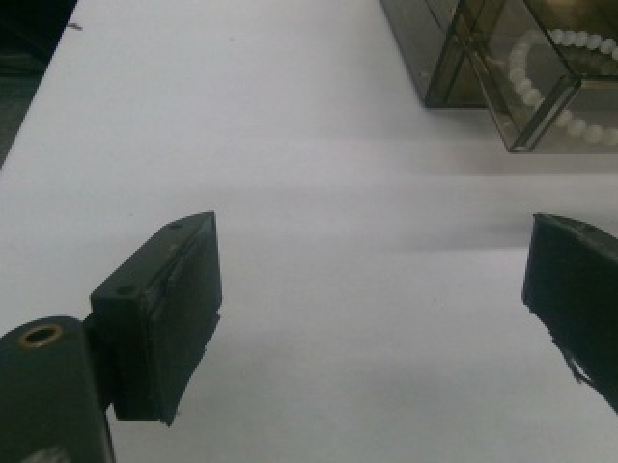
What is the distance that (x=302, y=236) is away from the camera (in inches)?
6.07

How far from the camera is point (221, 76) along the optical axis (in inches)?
8.19

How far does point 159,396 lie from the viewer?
6.9 centimetres

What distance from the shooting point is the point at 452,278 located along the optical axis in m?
0.147

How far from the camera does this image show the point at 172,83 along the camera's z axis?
0.663ft

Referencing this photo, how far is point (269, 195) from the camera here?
16.5 centimetres

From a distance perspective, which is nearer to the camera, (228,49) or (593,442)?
(593,442)

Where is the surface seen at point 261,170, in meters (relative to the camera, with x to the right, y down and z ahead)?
(-0.019, -0.025, 0.172)

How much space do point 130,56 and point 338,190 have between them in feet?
0.428

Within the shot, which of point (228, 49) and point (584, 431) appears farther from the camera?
point (228, 49)

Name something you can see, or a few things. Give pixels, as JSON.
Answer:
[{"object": "white bead bracelet", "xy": [597, 87]}]

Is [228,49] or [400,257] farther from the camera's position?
[228,49]

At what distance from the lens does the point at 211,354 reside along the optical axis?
126 mm

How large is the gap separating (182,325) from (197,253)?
0.047 feet

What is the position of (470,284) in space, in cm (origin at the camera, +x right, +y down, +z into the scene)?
(5.7, 1.9, 14.6)

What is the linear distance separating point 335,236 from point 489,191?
0.234 ft

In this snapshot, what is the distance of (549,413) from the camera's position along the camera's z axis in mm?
121

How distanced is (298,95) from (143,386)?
164 millimetres
